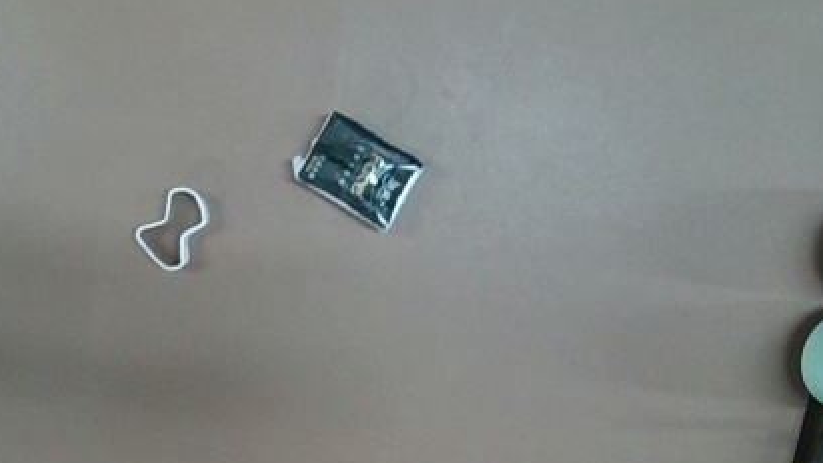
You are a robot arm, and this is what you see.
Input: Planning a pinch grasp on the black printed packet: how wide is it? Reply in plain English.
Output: The width of the black printed packet is 7.2cm.
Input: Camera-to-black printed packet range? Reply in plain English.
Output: Measured from the camera, the black printed packet is 52.6cm away.
